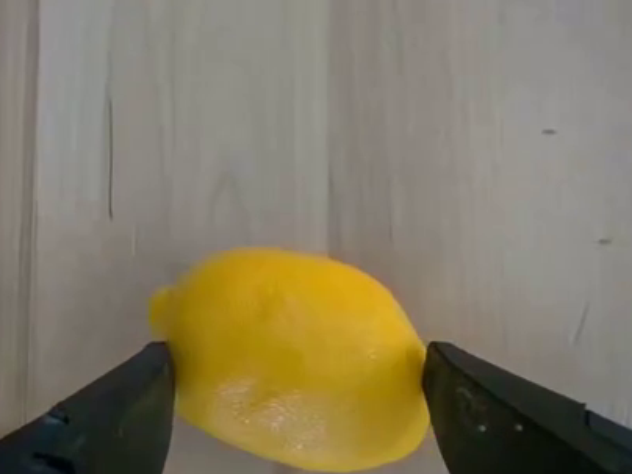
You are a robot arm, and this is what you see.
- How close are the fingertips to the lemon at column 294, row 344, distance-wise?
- about 0.6 centimeters
